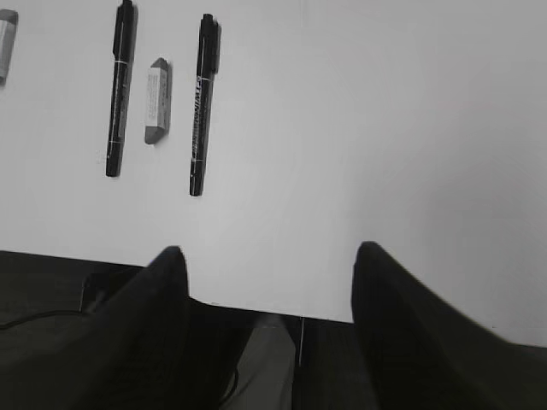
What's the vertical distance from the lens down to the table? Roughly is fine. It's 32 cm up.
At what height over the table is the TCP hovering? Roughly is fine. The drop is 20 cm.
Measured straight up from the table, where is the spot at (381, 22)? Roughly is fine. It's 0 cm up.
